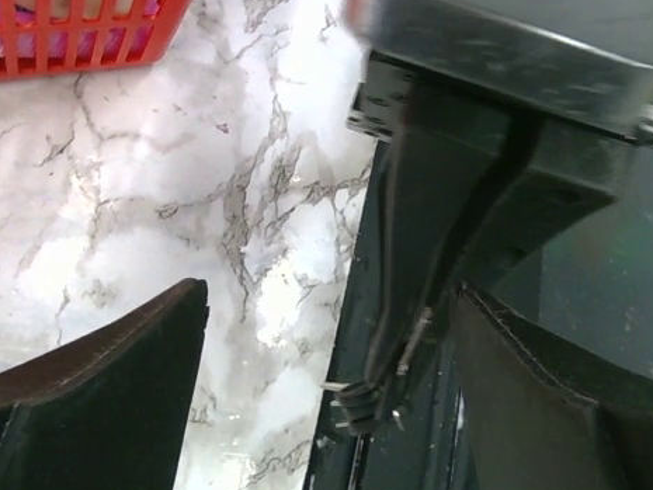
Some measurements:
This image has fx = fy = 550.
> Compute the depth of pixel (582, 428) in camera coordinates. Give it in cm. Roughly is fine.
From the lens, pixel (582, 428) is about 7 centimeters away.
> Estimate, in the real 3D scene, the distance from pixel (183, 200) to pixel (452, 163). Give it in cm. Roughly is fine.
Measured in 3D, the distance from pixel (183, 200) to pixel (452, 163) is 25 centimeters.
> Pixel (619, 337) to pixel (268, 313), how far? Give it in cm. Roughly is fine.
From pixel (619, 337) to pixel (268, 313) it is 30 centimeters.
> From the camera's point of view, is pixel (648, 193) more than 20 centimeters away? Yes or no?
yes
> Pixel (183, 200) and pixel (619, 337): which one is nearer to the camera?
Between pixel (183, 200) and pixel (619, 337), the one that comes first in depth is pixel (183, 200).
> At what distance from the camera does pixel (562, 329) appear? Give it in cm. Roughly is fine.
Pixel (562, 329) has a depth from the camera of 42 centimeters.
> Is pixel (268, 313) located more distant from the camera compared to pixel (452, 163)? Yes or no?
yes
